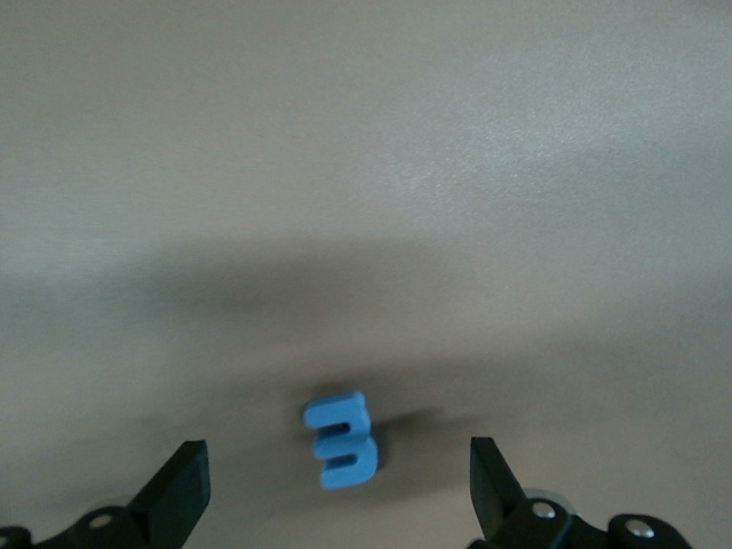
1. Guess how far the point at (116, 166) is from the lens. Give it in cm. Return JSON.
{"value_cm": 16.9}
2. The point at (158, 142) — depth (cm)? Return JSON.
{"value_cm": 16.8}
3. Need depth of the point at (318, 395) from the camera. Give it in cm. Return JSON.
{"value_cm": 18.4}
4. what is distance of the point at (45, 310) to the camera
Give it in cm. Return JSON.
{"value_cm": 17.6}
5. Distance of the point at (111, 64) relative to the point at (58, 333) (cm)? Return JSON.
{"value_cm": 10.7}
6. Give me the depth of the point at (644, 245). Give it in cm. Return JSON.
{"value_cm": 17.7}
